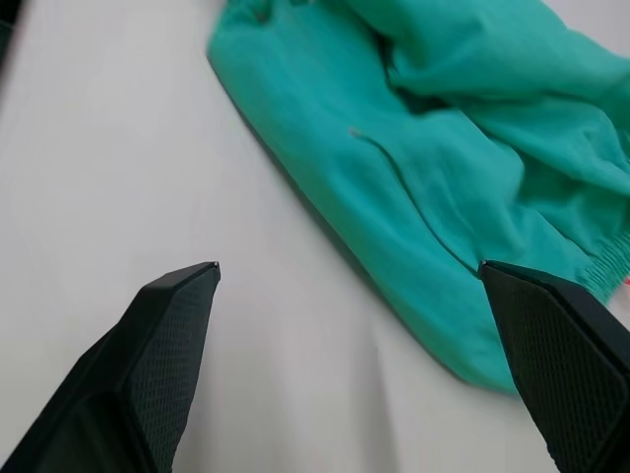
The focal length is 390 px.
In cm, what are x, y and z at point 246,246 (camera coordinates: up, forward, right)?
(-0.4, 15.9, -2.7)

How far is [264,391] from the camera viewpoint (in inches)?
5.59

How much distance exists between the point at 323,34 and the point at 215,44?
0.05 meters

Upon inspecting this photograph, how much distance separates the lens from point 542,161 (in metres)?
0.20

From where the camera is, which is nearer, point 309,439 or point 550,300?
point 550,300

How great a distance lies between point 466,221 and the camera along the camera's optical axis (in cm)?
17.7

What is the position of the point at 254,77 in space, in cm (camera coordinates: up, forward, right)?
(7.1, 17.2, -2.6)

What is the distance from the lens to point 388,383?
17.0 cm

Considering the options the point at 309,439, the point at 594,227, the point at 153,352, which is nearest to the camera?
the point at 153,352

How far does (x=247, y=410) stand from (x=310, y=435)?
0.03 metres

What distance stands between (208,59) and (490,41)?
0.427 feet

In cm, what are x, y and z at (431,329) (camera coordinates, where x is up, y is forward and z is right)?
(-4.0, 16.7, 5.2)

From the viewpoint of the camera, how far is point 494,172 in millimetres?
177

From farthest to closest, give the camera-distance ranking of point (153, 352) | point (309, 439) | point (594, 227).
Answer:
point (594, 227) → point (309, 439) → point (153, 352)

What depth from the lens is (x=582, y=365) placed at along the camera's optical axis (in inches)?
2.45

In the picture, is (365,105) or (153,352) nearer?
(153,352)

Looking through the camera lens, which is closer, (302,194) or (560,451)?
(560,451)

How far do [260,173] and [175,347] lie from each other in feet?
0.37

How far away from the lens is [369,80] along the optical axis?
189mm

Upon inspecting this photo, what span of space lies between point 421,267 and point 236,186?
3.38 inches

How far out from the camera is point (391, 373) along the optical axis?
172 mm

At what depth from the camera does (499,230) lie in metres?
0.18

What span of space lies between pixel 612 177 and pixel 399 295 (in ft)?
0.46
